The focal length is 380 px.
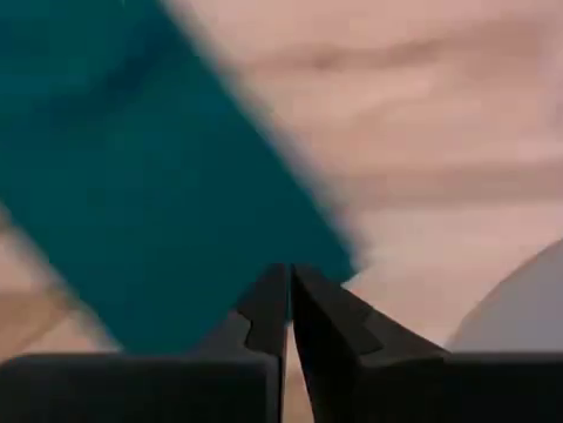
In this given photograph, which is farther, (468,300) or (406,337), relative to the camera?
(468,300)

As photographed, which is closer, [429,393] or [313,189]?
[429,393]

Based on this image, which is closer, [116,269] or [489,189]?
[116,269]

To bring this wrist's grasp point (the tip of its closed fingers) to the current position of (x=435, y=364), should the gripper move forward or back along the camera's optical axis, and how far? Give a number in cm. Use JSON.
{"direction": "back", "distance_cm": 7.0}

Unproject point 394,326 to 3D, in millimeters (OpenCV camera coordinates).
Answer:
(20, 21, 69)

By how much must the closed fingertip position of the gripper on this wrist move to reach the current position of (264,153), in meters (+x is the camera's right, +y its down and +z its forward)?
(-0.011, -0.047, 0.064)

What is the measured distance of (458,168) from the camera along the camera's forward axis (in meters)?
0.185

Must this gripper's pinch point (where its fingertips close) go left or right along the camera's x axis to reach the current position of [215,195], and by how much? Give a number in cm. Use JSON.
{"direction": "left", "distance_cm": 3.4}

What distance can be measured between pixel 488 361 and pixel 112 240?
160 millimetres

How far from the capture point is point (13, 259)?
0.527 ft

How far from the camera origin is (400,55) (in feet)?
0.596

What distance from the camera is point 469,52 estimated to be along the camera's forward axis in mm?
186

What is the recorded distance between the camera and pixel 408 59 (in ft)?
0.597

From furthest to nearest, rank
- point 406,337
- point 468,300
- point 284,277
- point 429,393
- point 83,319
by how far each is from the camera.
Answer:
1. point 468,300
2. point 83,319
3. point 284,277
4. point 406,337
5. point 429,393

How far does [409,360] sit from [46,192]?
0.164m

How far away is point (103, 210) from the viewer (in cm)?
16.4

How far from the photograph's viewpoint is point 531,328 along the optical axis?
189 mm

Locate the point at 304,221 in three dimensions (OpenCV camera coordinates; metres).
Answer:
(0.010, 0.005, 0.176)

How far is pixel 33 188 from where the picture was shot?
16.1 cm

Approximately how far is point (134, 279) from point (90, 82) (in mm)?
90

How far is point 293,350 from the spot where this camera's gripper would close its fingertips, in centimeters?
7.9

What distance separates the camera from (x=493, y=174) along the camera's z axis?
0.187 m

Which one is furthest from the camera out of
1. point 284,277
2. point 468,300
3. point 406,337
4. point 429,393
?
point 468,300

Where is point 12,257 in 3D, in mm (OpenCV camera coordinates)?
(-120, 21, 161)

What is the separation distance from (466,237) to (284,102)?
0.107m

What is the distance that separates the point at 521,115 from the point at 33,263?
23.8 cm

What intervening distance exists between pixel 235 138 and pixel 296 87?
0.120 feet
